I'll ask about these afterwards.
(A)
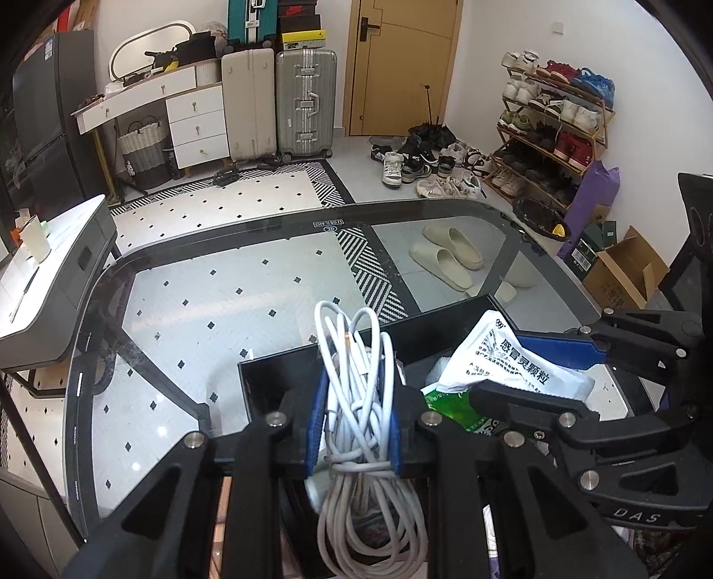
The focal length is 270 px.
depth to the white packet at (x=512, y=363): 120 millimeters
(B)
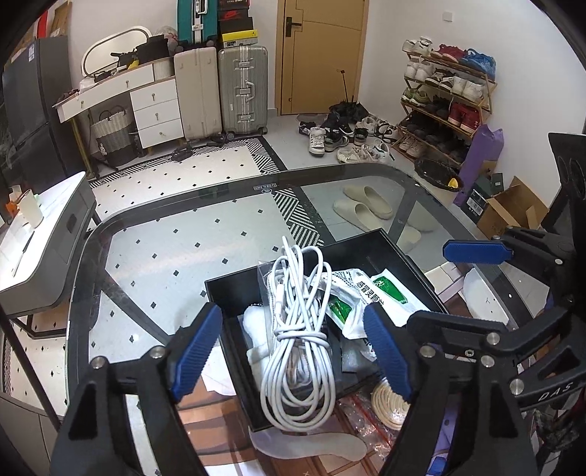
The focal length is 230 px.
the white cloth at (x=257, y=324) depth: 190 millimeters
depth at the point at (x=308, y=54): 1620 millimeters
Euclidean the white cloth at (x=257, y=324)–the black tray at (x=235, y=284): 43 millimeters
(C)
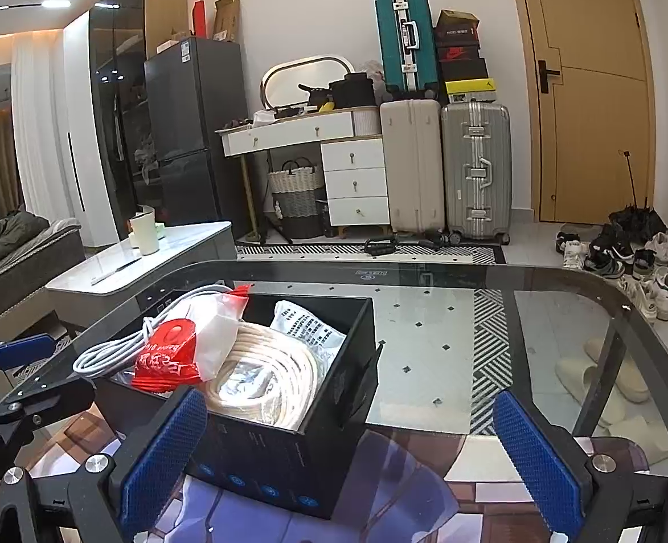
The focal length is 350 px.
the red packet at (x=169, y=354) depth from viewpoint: 148 millimeters
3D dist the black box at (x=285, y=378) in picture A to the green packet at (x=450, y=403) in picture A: 101 millimeters
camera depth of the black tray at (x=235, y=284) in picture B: 182 millimeters
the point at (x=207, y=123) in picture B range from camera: 1438 millimeters
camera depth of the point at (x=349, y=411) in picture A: 96 millimeters
